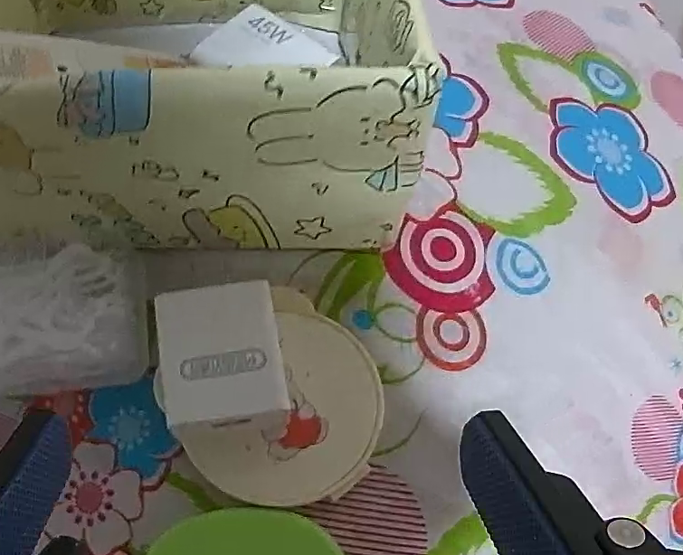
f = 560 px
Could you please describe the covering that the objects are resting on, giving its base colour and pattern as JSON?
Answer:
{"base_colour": "white", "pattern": "colourful flowers, leaves and circles"}
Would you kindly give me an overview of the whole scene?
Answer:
A pale yellow box with cartoon drawings stands at the back, with a white item marked 45W visible inside it. In front of it are a clear container holding white stringy material, a white block-shaped object on a round cream lid, and part of a green rounded object. Dark gripper fingers reach in from the lower corners, and everything sits on a brightly patterned covering.
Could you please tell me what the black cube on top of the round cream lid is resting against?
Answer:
The block-shaped object on the round cream lid is actually white, not black.
depth check: the surface at (x=123, y=134) beyond the point at pixel (x=16, y=61)?
Answer:
no
Estimate depth: the yellow cartoon-print fabric box at pixel (x=160, y=164). (Unit: cm)
Answer:
The yellow cartoon-print fabric box at pixel (x=160, y=164) sits about 16.6 cm away.
